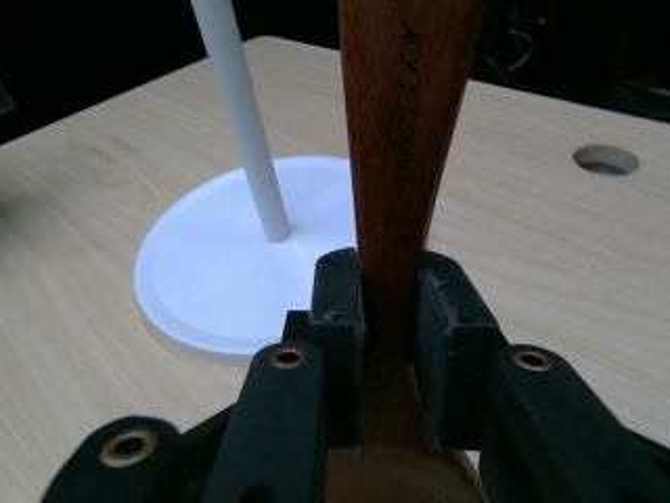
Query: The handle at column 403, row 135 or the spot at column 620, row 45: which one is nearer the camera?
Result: handle at column 403, row 135
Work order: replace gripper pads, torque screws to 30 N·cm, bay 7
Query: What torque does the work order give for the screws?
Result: 30 N·cm
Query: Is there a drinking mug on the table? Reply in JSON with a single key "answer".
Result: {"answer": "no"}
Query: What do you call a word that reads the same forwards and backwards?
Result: A palindrome
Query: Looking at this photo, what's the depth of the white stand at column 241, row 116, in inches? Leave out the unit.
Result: 10.2
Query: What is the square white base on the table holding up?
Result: The base is round; it holds a white pole.
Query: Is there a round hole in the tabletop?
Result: Yes, there is.
